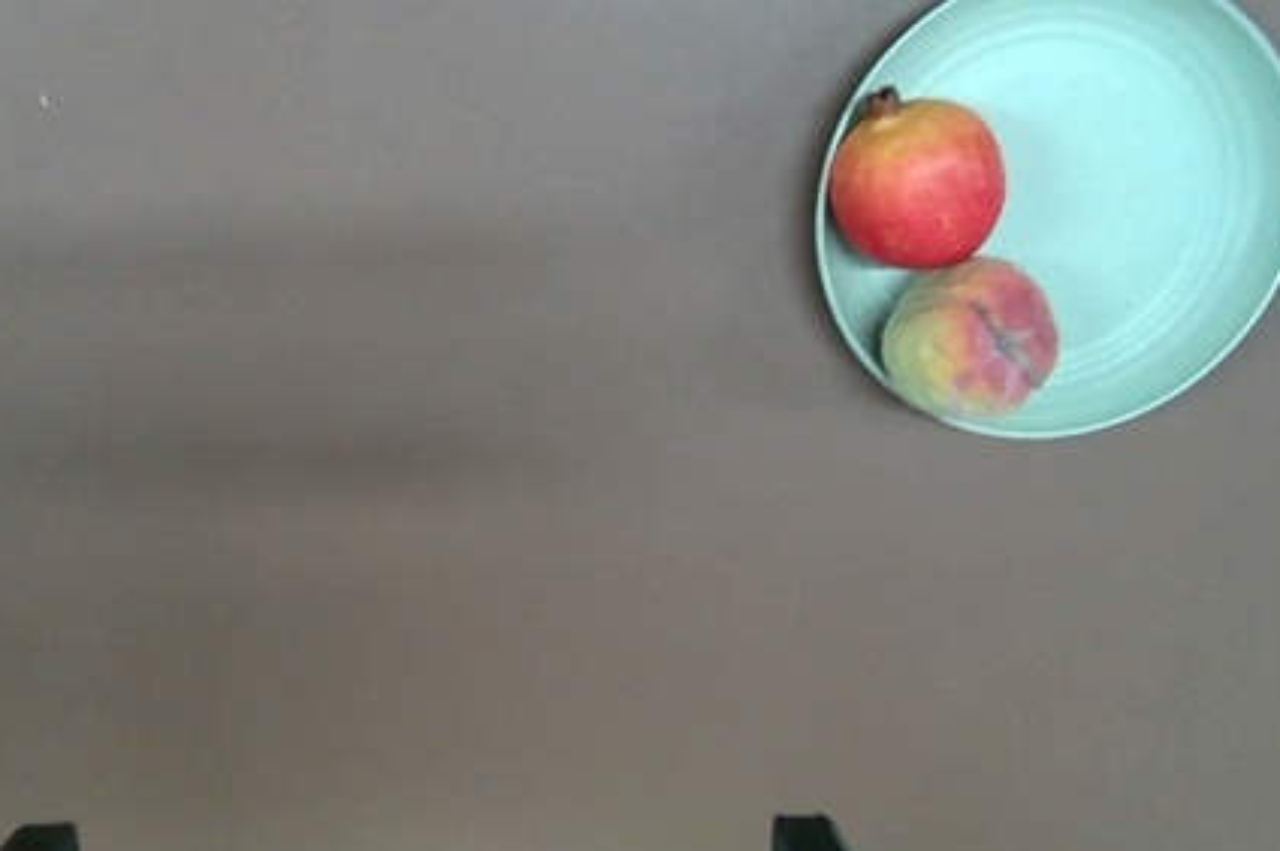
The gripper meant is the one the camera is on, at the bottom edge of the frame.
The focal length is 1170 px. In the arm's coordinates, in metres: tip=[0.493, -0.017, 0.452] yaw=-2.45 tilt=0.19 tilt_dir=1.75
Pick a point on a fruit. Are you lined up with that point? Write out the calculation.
Fruit: at (916, 191)
Where the gripper would land: (558, 285)
Offset right in the image ≈ 0.158 m
Offset up in the image ≈ 0.053 m
Image right, in the arm's axes = (cos(yaw), sin(yaw)) = (cos(-2.45), sin(-2.45)) = (-0.770, -0.638)
Image up, in the arm's axes = (-sin(yaw), cos(yaw)) = (0.638, -0.770)
Move = offset right * image right + offset up * image up = 0.158 * (-0.770, -0.638) + 0.053 * (0.638, -0.770) = (-0.088, -0.142) m
Target = tip + move = (0.493, -0.017) + (-0.088, -0.142) = (0.405, -0.159) m
Length of the move = sqrt((-0.088)^2 + (-0.142)^2) = 0.167 m
Lined up (within 0.02 m)? 0.167 >= 0.02, so no
